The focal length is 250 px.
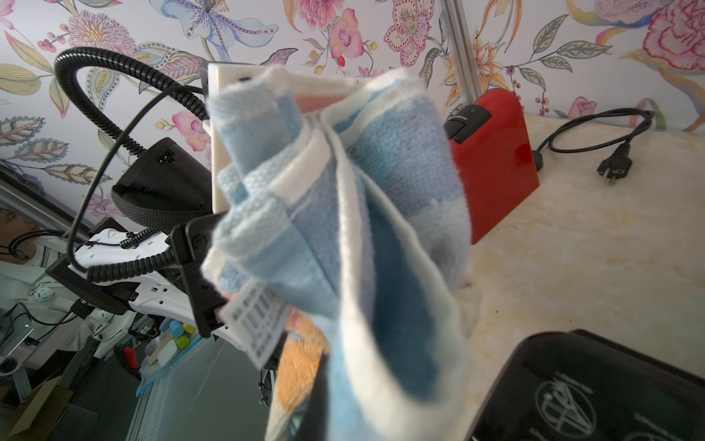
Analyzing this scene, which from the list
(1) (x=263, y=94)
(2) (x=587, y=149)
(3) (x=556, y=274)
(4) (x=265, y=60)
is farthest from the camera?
(4) (x=265, y=60)

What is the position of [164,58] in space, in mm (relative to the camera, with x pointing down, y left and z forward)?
(-295, 372, 510)

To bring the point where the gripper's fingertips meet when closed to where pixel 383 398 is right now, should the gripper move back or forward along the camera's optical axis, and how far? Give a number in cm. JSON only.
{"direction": "back", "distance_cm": 4.3}

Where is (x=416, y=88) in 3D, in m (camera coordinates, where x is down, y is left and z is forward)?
(-0.032, -0.020, 0.068)

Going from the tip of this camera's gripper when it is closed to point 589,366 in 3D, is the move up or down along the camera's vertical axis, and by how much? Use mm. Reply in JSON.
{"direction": "down", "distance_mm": 29}

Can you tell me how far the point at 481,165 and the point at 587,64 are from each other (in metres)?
0.33

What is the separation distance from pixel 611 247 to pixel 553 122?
1.109ft

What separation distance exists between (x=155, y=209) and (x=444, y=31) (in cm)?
80.3

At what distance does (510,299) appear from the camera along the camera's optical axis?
1.272ft

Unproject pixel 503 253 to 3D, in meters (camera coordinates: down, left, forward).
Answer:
(0.070, -0.285, 0.440)

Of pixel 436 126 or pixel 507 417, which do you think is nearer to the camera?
pixel 436 126

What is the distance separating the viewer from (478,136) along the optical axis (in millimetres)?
408

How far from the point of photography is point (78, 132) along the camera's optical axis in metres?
0.51

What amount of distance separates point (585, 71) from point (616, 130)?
0.13 metres

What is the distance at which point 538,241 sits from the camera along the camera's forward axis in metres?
0.42

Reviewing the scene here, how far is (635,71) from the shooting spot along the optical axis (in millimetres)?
439

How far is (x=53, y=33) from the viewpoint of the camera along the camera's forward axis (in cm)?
44.4

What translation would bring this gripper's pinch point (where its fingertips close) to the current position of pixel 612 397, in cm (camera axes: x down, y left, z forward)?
(3.6, -13.4, 2.9)

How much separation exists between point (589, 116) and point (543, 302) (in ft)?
1.37

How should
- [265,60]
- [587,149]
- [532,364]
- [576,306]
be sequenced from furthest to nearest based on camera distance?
[265,60], [587,149], [576,306], [532,364]

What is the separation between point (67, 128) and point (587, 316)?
0.95 metres

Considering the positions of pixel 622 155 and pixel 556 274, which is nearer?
pixel 556 274

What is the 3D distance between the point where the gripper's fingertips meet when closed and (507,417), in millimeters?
115

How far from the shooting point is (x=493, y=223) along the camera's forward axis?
1.566 ft

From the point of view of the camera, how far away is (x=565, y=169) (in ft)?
1.57

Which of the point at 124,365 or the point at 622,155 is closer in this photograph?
the point at 622,155

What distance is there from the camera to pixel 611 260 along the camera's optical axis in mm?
351
